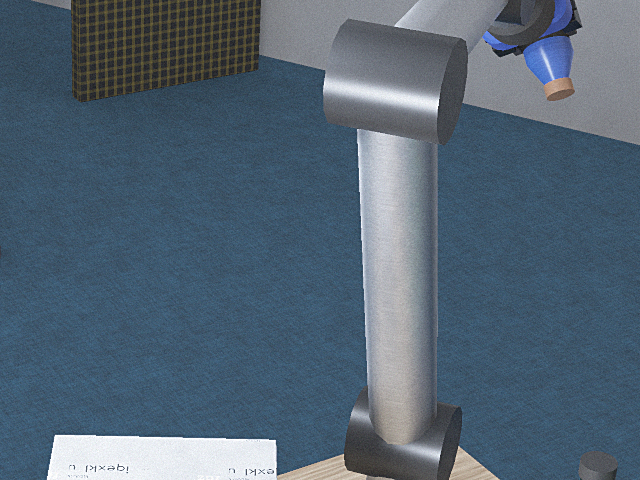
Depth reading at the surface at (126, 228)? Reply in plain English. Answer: 3.53 m.
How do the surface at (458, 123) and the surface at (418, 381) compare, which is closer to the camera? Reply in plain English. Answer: That's the surface at (418, 381).
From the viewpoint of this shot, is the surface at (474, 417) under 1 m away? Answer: no
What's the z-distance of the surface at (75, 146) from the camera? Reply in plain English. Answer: 3.89 m from the camera.
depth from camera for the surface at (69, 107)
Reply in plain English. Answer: I'd estimate 4.09 m.
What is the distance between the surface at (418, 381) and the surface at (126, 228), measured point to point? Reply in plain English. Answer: 2.18 m
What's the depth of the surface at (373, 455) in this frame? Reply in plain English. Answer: Maybe 1.47 m.
